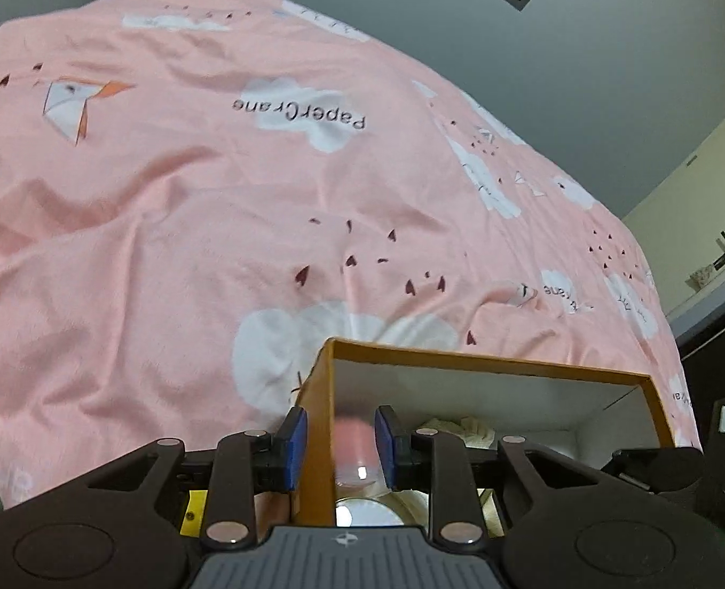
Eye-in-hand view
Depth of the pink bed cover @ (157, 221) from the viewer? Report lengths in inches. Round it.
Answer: About 10 inches.
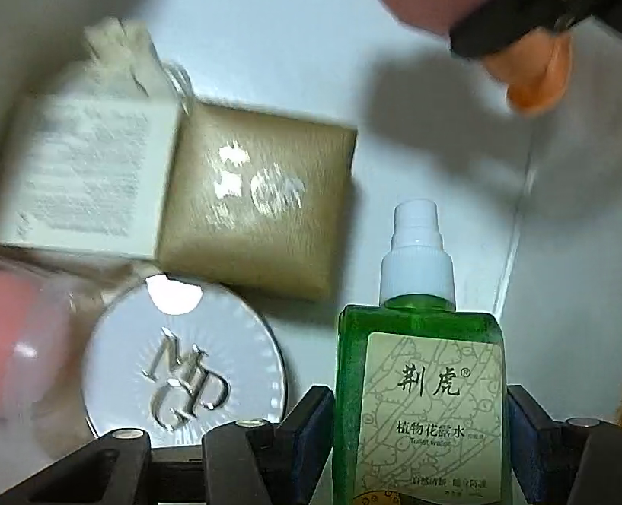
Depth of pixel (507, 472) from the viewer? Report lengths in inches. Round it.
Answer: About 5 inches.
